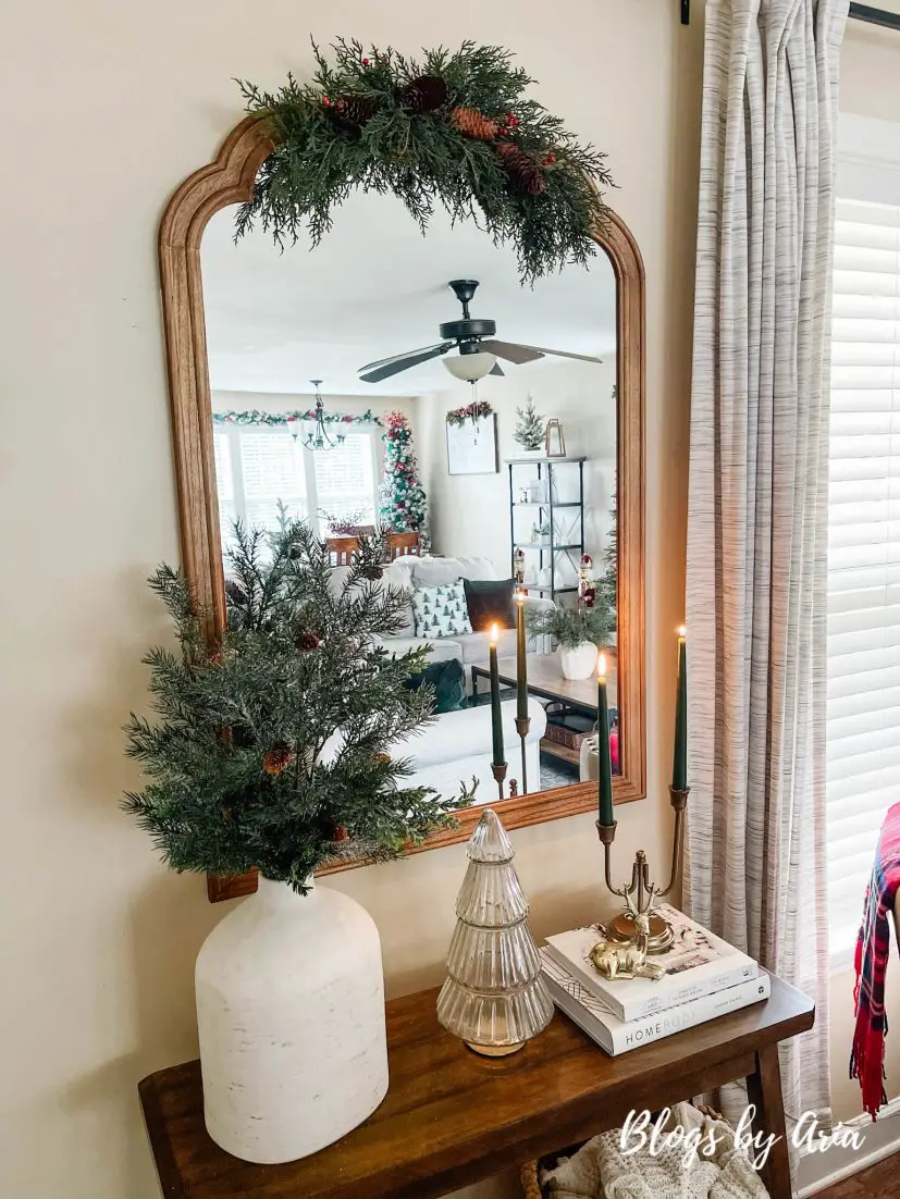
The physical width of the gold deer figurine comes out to 0.09 meters.
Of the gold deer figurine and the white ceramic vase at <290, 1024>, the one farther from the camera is the gold deer figurine.
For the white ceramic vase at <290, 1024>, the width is 0.20 meters.
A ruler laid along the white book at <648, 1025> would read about 0.27 meters.
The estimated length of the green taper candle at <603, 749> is 0.22 meters.
